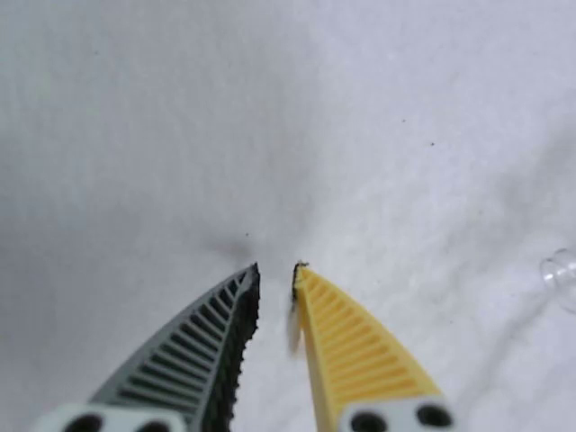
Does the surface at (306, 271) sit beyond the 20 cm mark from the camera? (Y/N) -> N
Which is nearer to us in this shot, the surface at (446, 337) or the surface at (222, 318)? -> surface at (222, 318)
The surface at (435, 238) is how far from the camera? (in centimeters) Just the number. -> 14.0
